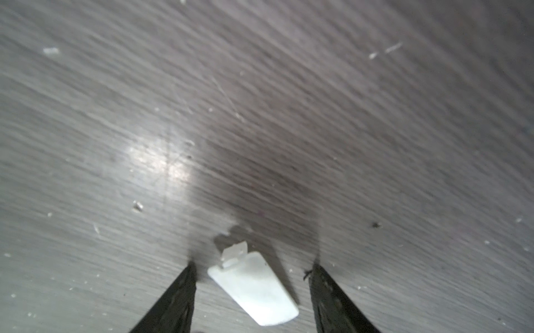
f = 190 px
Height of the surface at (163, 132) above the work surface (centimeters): 0.0
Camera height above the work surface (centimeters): 6.4
